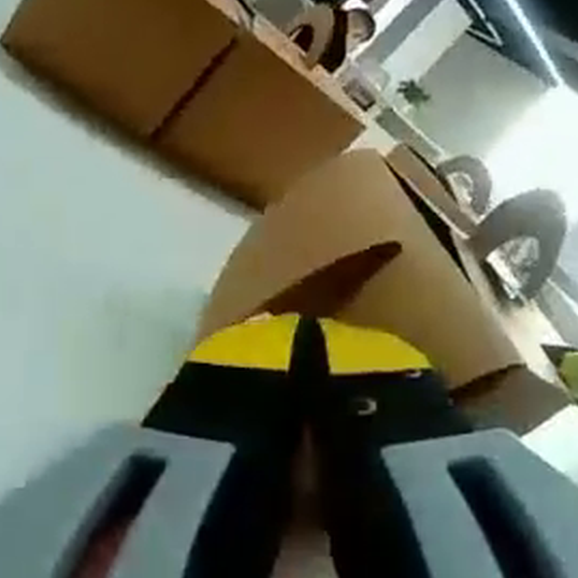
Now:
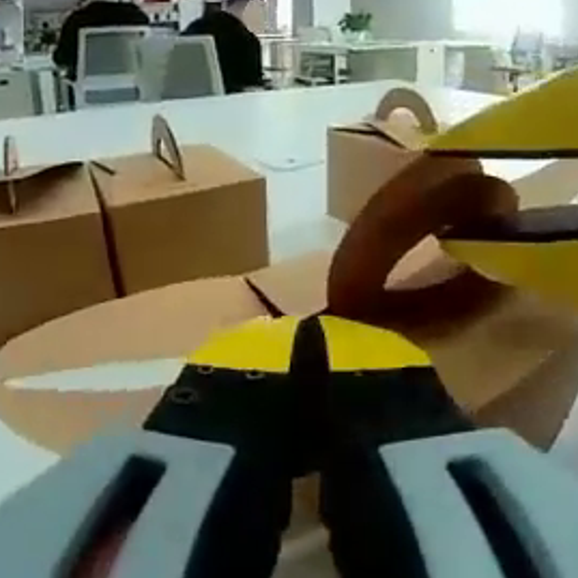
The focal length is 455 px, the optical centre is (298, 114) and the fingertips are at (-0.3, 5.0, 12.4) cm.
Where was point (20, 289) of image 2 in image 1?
[102, 28]
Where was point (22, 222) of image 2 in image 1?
out of view
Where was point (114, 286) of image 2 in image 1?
[168, 113]
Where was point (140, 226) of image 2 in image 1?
[249, 69]
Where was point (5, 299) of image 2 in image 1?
[78, 24]
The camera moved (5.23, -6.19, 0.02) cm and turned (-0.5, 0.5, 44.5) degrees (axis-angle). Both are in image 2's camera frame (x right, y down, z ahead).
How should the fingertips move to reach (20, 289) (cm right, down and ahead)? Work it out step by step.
Same point in image 1: (102, 28)
Lens distortion: too large to triangulate
Depth by eye ≈ 19.9 cm
Right of the camera ≈ -15.0 cm
Down from the camera ≈ 9.4 cm
Offset = (right, down, depth) − fingertips = (-15.0, 9.4, 19.9) − (-0.3, 5.0, 12.4) = (-14.7, 4.4, 7.5) cm
Would closing now pinch that exact spot? no
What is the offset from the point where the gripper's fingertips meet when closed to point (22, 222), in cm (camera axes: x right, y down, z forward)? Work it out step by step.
Same point in image 1: out of view, so can't triangulate
Depth by eye ≈ 19.9 cm
Right of the camera ≈ -14.3 cm
Down from the camera ≈ 5.6 cm
Offset = (right, down, depth) − fingertips = (-14.3, 5.6, 19.9) − (-0.3, 5.0, 12.4) = (-14.0, 0.6, 7.5) cm
Would closing now pinch that exact spot? no
